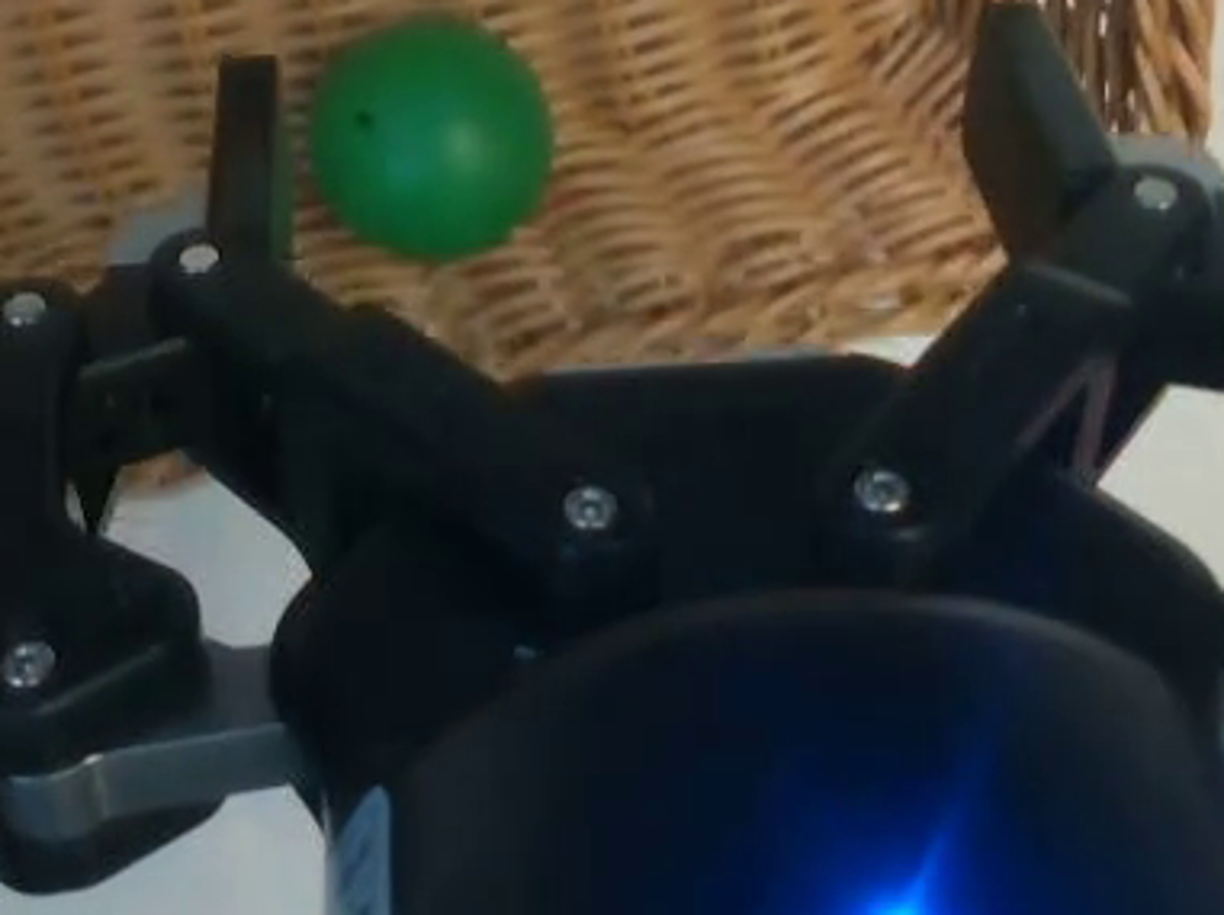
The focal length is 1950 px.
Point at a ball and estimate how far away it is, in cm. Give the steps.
Position in the image: (432, 136)
Edge pixels: (385, 26), (476, 253)
Size in the image = √((476 − 385)² + (253 − 26)²) = 245 px
True size ≈ 4.4 cm
Depth = focal length × true size ÷ size in the image = 1950 × 4.4 ÷ 245 = 35.0 cm
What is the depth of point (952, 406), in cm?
14.0
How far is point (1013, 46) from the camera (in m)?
0.203
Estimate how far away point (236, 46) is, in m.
0.370
